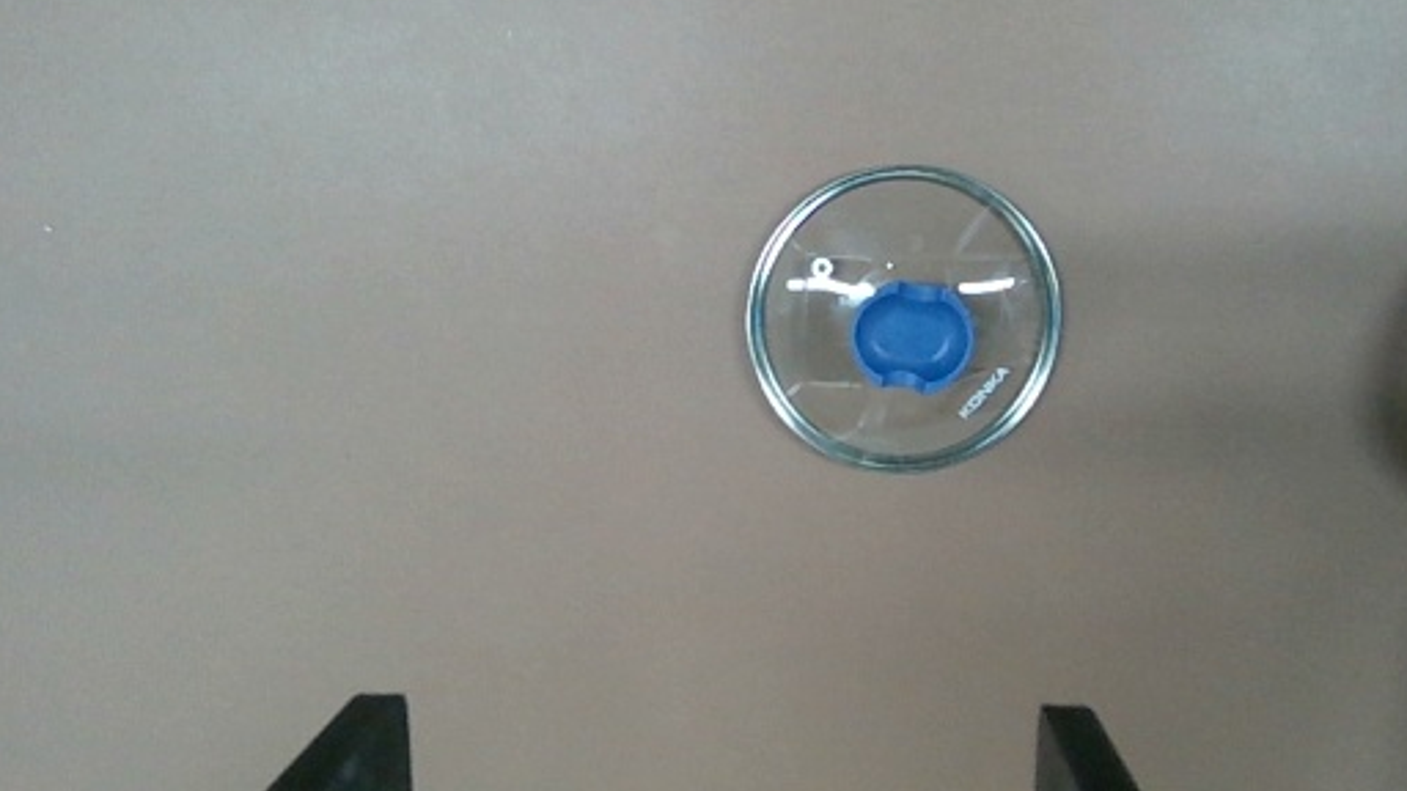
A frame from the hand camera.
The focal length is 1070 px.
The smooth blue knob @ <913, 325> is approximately 6.3 cm in width.
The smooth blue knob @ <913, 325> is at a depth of 53.7 cm.
